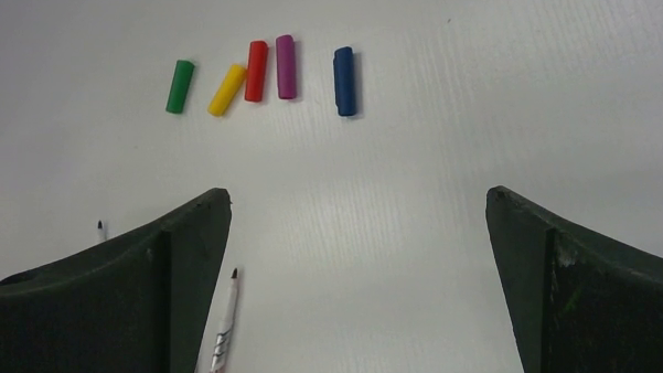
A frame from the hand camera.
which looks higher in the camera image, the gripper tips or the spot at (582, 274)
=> the gripper tips
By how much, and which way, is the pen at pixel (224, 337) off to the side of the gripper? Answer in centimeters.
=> 9.2 left
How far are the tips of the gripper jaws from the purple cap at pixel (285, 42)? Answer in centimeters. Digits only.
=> 17.1
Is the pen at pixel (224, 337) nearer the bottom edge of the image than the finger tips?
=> yes
